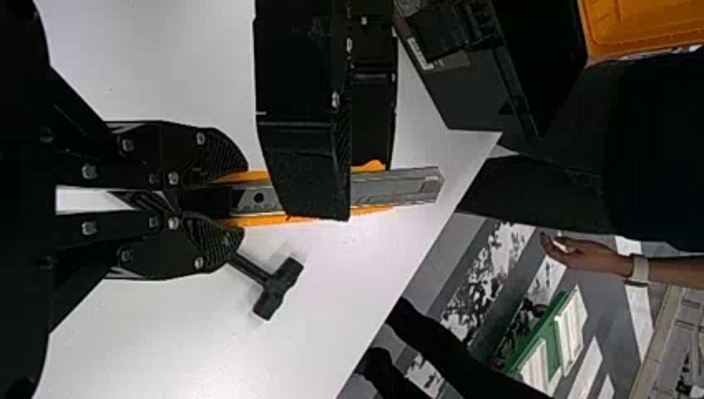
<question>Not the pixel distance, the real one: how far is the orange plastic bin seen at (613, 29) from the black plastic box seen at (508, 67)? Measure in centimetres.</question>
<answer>Approx. 24.5 centimetres.</answer>
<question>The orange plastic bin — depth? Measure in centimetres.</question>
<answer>Approx. 50.7 centimetres.</answer>
